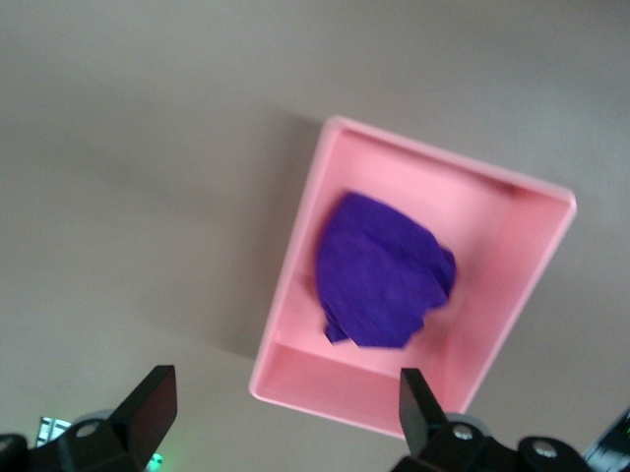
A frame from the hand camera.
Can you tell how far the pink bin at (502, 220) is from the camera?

46.2 centimeters

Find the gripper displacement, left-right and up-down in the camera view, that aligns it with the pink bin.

right: 23.9 centimeters, up: 4.5 centimeters

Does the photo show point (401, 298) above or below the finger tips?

above

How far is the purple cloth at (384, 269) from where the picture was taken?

45.9 centimeters

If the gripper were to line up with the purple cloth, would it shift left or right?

right

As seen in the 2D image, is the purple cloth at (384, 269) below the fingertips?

no

